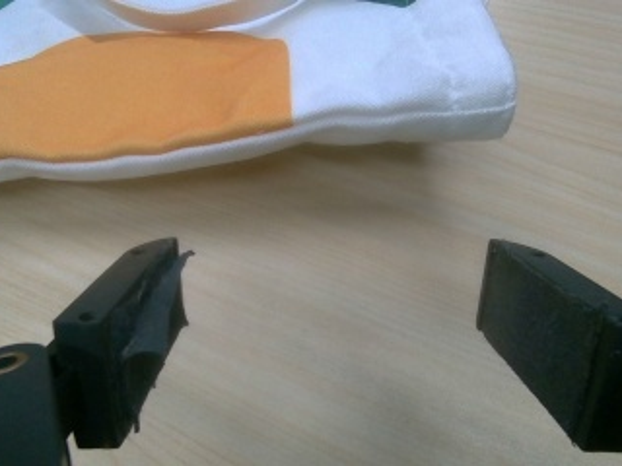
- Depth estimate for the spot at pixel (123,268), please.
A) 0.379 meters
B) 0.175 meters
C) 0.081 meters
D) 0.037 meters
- C
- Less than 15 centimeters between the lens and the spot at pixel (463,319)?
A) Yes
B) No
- B
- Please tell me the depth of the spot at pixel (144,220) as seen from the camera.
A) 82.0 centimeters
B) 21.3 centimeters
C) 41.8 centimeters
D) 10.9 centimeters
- B
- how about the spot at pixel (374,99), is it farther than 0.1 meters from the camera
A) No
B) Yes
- B
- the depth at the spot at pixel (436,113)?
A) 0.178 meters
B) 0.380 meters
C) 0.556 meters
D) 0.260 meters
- A
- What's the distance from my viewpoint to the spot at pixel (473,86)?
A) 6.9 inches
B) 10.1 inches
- A
